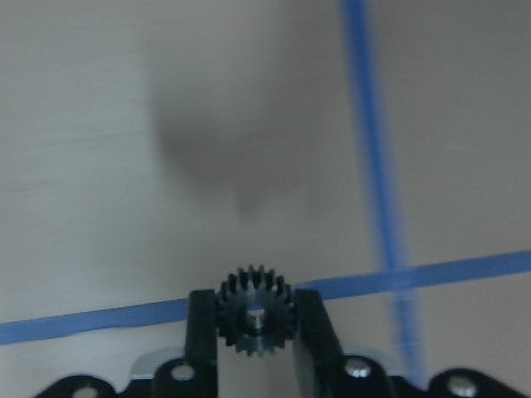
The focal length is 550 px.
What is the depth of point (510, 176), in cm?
23.1
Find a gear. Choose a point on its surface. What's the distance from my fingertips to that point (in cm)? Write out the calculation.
Where the fingertips would meet: at (253, 324), depth: about 16.0 cm
Gear: at (253, 299), depth: about 15.0 cm
Ahead = object depth - fingertip depth = 15.0 - 16.0 = -1.0 cm
Right of the fingertips: about -0.1 cm
Down from the fingertips: about -1.0 cm
Straight-line distance = sqrt(ahead^2 + right^2 + down^2) = sqrt((-1.0)^2 + (-0.1)^2 + (-1.0)^2) = 1.4 cm
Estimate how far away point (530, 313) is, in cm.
24.1
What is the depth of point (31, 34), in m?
0.214
